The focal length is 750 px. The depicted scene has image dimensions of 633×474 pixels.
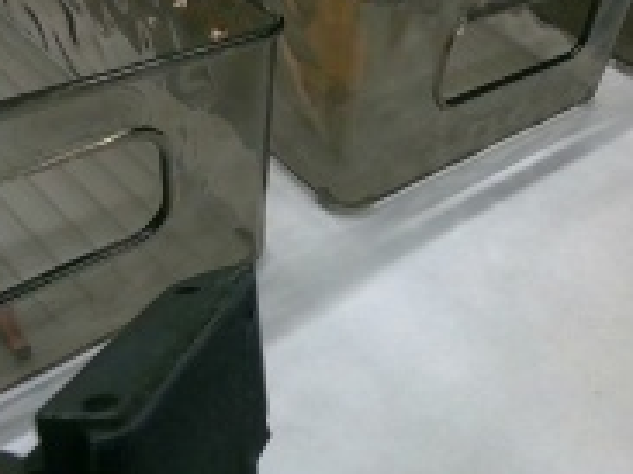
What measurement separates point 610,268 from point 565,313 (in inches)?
1.19

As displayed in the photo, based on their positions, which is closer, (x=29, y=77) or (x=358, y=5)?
(x=358, y=5)

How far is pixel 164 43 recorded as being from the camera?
22.7cm

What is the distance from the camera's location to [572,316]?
0.223m

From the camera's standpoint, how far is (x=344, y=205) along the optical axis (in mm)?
250

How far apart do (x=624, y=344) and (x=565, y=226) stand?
0.176ft

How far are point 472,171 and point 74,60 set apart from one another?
0.143m

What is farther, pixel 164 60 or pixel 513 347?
pixel 513 347

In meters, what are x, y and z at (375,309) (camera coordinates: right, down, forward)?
(0.018, 0.021, 0.219)

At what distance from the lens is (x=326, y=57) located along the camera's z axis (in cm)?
21.8

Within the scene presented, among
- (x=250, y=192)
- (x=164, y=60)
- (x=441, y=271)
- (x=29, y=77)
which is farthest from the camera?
(x=29, y=77)

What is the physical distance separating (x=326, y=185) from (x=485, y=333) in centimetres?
7.1

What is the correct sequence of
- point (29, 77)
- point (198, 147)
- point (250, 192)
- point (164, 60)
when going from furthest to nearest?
point (29, 77) > point (250, 192) > point (198, 147) > point (164, 60)

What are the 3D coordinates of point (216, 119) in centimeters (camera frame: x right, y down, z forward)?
(-2.2, -2.7, 18.1)

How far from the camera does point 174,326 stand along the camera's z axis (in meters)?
0.084

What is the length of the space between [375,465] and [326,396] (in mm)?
24

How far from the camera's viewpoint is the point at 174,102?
171mm

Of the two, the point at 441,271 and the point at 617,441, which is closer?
the point at 617,441

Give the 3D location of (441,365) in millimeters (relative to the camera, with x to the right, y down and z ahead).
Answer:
(35, 36, 206)

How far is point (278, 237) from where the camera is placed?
9.42 inches

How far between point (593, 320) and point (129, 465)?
7.32 inches

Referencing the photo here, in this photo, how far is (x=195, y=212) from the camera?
0.645ft

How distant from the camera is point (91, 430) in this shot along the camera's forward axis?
0.067 metres
